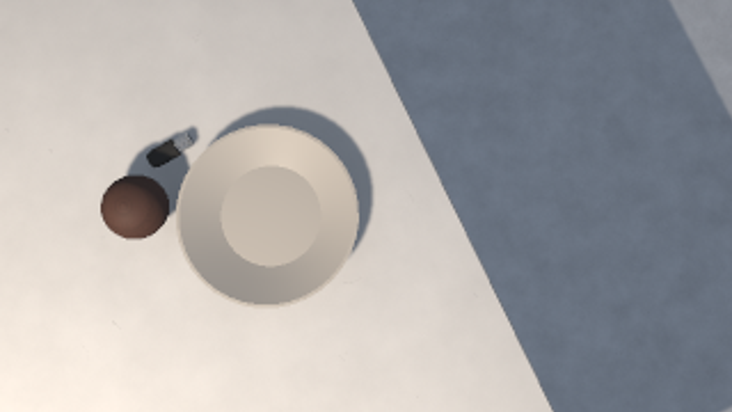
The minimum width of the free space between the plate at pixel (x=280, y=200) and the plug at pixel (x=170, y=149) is 2 centimetres.
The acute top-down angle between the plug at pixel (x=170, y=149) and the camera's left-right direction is 30°.
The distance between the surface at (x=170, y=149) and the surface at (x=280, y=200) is 11 centimetres.
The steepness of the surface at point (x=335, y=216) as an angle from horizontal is 30°.
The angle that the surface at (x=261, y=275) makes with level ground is 27°.
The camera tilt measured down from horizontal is 87°.
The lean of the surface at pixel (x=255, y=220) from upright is 90°.
